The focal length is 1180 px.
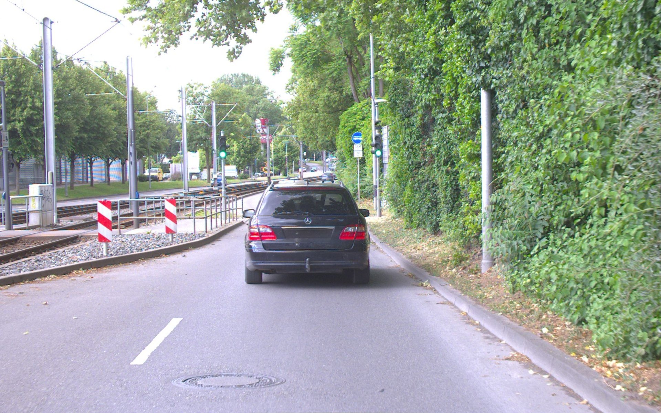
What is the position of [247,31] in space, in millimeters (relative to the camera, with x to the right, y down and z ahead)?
(-1881, -3915, 27276)

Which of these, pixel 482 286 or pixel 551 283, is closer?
pixel 551 283

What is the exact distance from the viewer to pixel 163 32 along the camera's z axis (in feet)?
89.6

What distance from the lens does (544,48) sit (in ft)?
38.7

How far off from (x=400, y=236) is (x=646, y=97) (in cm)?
2086

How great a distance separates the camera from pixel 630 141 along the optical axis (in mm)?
7264

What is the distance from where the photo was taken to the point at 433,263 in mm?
19229

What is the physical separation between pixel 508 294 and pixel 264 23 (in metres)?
17.3

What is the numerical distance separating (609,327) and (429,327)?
308cm

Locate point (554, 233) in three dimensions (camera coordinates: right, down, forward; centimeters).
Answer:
(250, 34, 1307)

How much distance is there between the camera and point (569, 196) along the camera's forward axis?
1240 cm

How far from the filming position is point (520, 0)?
12300mm

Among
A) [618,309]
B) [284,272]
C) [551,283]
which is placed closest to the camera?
[618,309]

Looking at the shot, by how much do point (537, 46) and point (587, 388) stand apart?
488cm

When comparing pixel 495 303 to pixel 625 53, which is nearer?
pixel 625 53

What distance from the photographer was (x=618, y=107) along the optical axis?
7.56 metres

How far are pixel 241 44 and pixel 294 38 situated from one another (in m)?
43.0

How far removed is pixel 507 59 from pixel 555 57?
9.41ft

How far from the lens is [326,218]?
51.2 feet

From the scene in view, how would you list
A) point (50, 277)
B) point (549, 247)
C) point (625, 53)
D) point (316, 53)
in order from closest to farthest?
point (625, 53) → point (549, 247) → point (50, 277) → point (316, 53)

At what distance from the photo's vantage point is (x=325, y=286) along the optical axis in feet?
54.8

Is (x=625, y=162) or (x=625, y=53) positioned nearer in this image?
(x=625, y=162)

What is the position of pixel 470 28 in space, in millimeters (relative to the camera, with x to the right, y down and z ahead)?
(1828, -2214, 15148)
